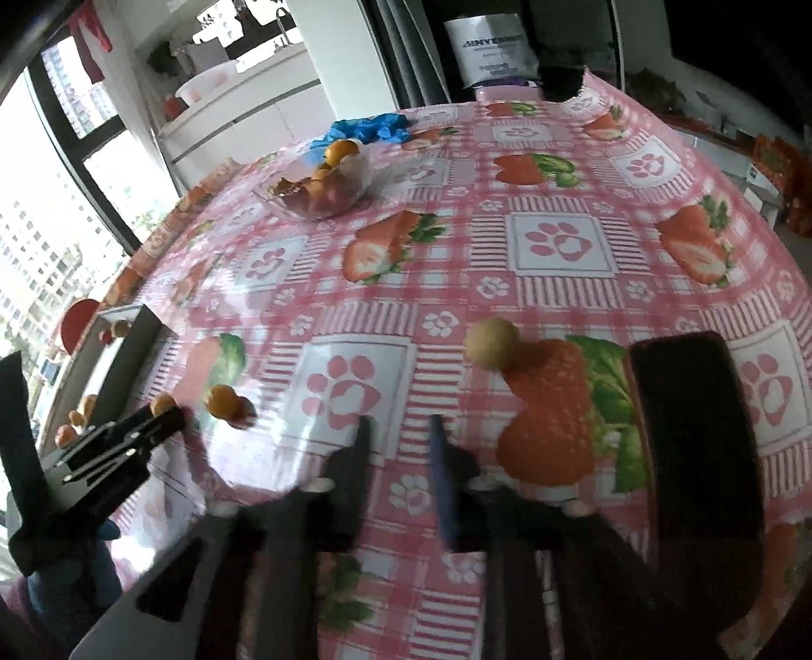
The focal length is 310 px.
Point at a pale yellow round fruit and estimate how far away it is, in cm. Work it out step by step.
Pixel: (492, 340)
Edge pixels: (483, 368), (500, 317)
Apparent span = sqrt((500 - 483)**2 + (368 - 317)**2) = 54 px
Real span ~ 2.6 cm
Depth = focal length * real span / apparent span = 310 * 2.6 / 54 = 14.9 cm
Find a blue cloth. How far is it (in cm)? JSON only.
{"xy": [387, 127], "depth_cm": 39.0}
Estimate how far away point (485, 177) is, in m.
0.258
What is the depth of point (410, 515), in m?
0.123
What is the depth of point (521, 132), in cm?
31.0
